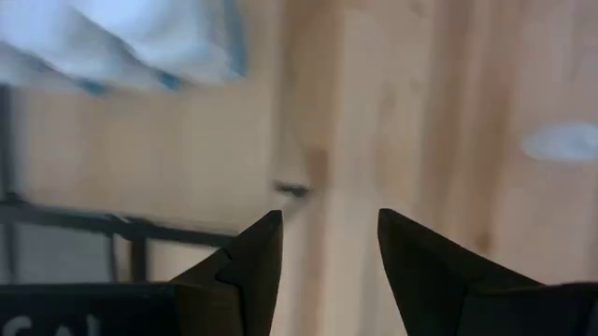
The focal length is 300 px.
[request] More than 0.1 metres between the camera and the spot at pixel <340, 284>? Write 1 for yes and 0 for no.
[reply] 1
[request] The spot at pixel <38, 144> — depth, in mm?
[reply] 223 millimetres
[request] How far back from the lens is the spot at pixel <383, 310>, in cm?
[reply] 34.4 centimetres
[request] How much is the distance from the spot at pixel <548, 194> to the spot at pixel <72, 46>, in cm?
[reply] 39.2 centimetres
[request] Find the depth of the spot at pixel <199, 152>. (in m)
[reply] 0.203 metres
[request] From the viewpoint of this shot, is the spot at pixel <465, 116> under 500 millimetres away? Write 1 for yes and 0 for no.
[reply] 1
